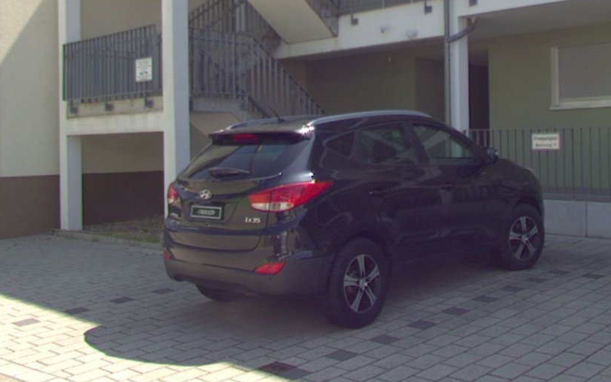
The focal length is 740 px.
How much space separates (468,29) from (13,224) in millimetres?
7759

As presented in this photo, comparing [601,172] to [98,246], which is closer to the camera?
[98,246]

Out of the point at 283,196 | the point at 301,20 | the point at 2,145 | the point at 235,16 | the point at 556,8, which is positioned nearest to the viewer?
the point at 283,196

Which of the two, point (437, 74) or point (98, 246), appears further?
point (437, 74)

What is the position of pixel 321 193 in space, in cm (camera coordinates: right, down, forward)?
(12, 1, 548)

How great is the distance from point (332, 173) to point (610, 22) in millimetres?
7931

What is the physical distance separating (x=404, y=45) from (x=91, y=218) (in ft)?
21.9

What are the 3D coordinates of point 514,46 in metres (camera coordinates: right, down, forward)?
(3.65, -2.45, 12.82)

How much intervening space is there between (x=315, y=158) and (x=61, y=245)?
244 inches

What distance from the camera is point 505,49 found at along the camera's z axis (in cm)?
1294

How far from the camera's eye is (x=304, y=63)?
1635cm

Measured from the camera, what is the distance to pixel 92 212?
42.8 ft

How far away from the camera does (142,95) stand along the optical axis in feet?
43.1

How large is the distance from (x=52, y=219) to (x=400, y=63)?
7041mm

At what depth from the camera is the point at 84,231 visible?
38.0 ft

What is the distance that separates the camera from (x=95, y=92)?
42.6 feet

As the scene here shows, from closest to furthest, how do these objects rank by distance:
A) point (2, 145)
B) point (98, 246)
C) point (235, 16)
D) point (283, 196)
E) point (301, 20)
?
point (283, 196)
point (98, 246)
point (2, 145)
point (301, 20)
point (235, 16)

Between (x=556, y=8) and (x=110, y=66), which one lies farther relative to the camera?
(x=110, y=66)

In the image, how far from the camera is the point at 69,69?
1191 cm

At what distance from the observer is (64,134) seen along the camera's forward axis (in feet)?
39.8

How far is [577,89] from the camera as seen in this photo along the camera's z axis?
1228cm

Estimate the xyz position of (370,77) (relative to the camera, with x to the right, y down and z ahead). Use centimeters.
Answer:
(133, -227, 1513)

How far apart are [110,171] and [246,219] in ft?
27.0
